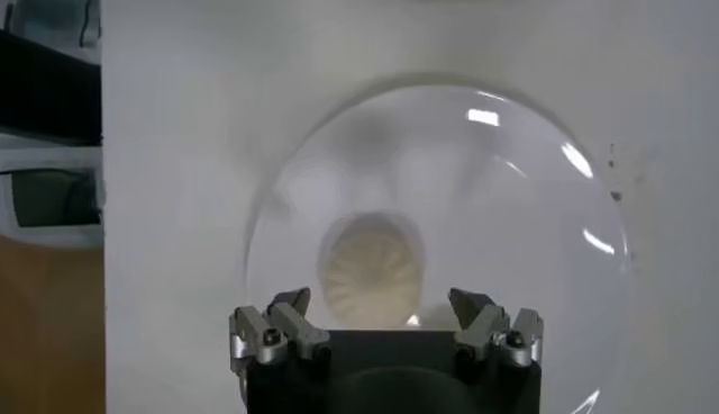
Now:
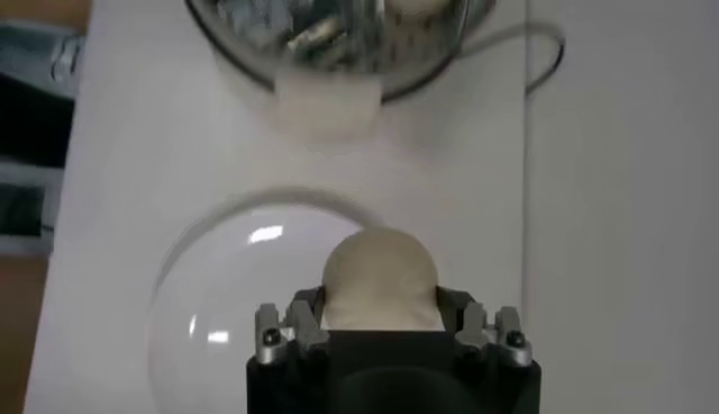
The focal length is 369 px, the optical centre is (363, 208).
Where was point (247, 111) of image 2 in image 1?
out of view
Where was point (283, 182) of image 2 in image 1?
[397, 70]
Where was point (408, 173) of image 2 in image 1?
[571, 37]
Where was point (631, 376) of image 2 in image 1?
out of view
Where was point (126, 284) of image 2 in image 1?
[205, 237]
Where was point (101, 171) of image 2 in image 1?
[147, 86]
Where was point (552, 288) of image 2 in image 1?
out of view
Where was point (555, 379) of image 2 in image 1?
out of view
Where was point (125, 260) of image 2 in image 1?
[198, 205]
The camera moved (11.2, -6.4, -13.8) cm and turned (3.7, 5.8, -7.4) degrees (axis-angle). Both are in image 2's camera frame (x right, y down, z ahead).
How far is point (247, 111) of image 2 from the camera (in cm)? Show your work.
In image 1: out of view, so can't triangulate
Estimated depth ≈ 46.8 cm
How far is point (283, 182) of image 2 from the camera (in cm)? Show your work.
In image 1: (397, 70)
Lens distortion: small
Without the rotation = (397, 70) rotated by (-3.7, -5.8, 7.4) degrees = (375, 100)
Parallax in x = 375 - 283 = 92 px
Pixels from centre = 375 - 363 = 12 px
Depth = (focal length · move right - pixels from centre · move ahead) / parallax = (369 · 11.2 - 12 · (-13.8)) / 92 = (4132.8 - (-165.6)) / 92 = 4298.4 / 92 = 46.7 cm
